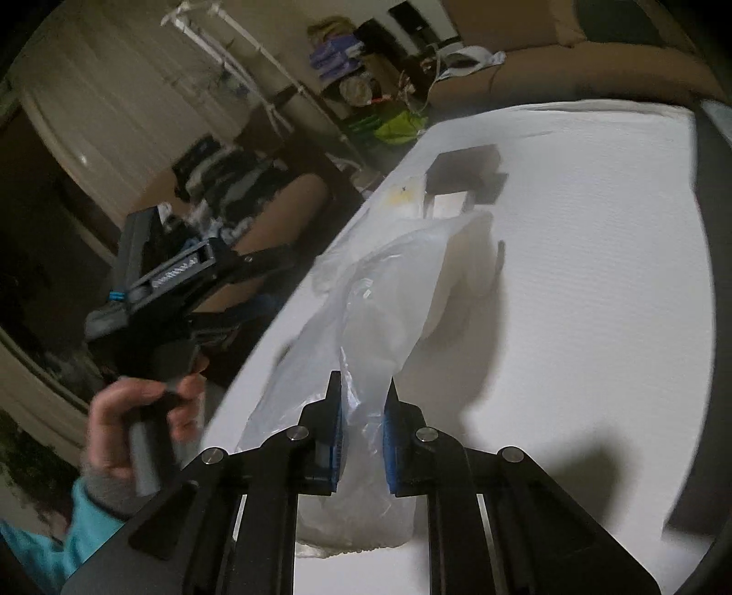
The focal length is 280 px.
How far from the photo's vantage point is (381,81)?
1320 mm

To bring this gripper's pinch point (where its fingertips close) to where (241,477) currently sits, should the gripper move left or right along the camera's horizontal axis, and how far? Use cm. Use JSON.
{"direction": "left", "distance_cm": 3.4}

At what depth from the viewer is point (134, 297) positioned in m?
0.131

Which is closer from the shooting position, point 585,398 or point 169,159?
point 585,398

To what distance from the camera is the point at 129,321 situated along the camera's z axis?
0.129 metres

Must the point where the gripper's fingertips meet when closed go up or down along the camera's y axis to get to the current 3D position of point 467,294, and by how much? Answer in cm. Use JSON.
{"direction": "up", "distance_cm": 4.5}

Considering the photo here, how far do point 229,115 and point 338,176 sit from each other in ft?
2.816

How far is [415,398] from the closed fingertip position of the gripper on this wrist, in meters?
0.113

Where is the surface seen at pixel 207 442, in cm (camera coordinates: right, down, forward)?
(-24.6, 22.3, 36.6)

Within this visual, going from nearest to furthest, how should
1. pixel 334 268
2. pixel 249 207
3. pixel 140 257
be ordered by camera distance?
pixel 140 257 → pixel 334 268 → pixel 249 207

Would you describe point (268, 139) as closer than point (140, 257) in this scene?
No

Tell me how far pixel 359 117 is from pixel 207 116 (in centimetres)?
90.0

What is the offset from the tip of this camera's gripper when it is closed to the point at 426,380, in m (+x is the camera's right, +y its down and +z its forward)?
(0.055, 0.028, 0.099)

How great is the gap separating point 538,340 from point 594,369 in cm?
5.2

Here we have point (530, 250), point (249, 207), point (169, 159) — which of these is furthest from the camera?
point (169, 159)

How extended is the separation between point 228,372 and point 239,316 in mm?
689

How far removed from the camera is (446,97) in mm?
827

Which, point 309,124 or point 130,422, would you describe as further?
point 309,124

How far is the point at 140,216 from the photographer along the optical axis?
16.1 centimetres

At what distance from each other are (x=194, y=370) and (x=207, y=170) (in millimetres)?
1008

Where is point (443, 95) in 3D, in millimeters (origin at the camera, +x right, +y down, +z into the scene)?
(318, -795, 828)

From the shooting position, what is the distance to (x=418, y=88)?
0.922 m

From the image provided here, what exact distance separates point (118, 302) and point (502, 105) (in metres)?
1.095

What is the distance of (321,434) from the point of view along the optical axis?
0.082 meters

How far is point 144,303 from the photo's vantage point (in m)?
0.131

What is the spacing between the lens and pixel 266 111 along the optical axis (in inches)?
36.16

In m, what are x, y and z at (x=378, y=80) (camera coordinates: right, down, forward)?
(0.111, -1.345, 1.312)
